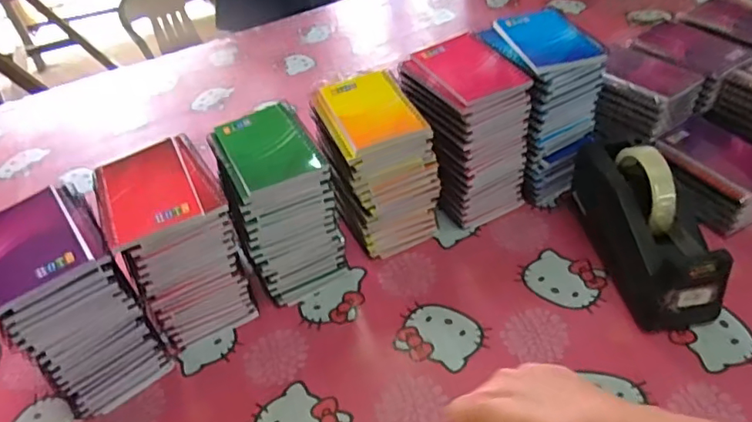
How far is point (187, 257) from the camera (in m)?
0.516
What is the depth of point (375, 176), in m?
0.585
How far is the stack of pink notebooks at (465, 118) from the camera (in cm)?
65.6
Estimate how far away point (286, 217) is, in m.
0.556
